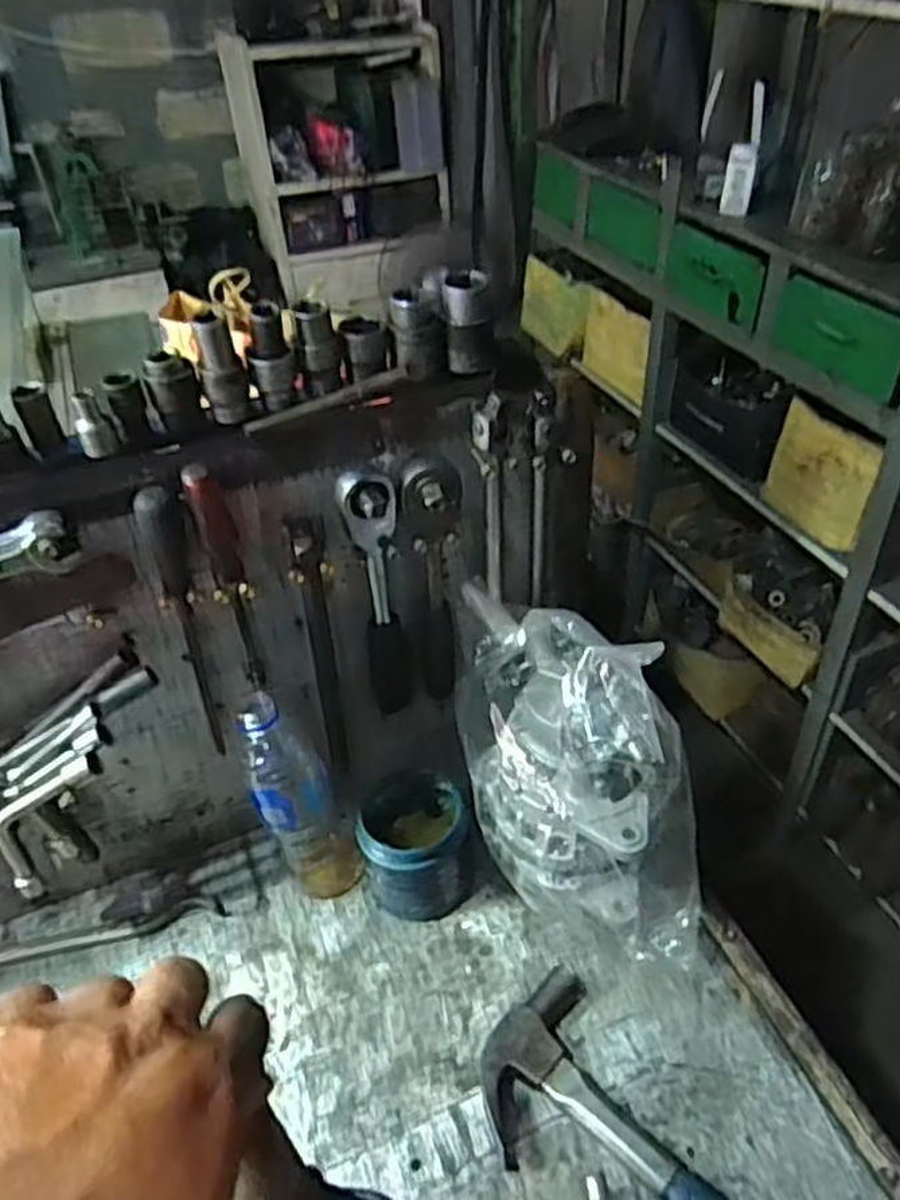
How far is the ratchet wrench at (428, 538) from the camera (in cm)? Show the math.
Edge pixels: (431, 457), (431, 697)
Actual span across the view ≈ 19.2 cm
Span in pixels = 697 - 457 = 240 px
Focal length ≈ 840 px
Distance = focal length * actual span / span in pixels = 840 * 19.2 / 240 = 67.2 cm
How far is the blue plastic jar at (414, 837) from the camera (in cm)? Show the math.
Edge pixels: (414, 771), (414, 922)
Actual span across the view ≈ 13.0 cm
Span in pixels = 922 - 771 = 151 px
Distance = focal length * actual span / span in pixels = 840 * 13.0 / 151 = 72.3 cm
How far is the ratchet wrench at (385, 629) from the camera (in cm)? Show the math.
Edge pixels: (363, 470), (388, 714)
Actual span across the view ≈ 19.4 cm
Span in pixels = sqrt((388 - 363)^2 + (714 - 470)^2) = 245 px
Distance = focal length * actual span / span in pixels = 840 * 19.4 / 245 = 66.5 cm
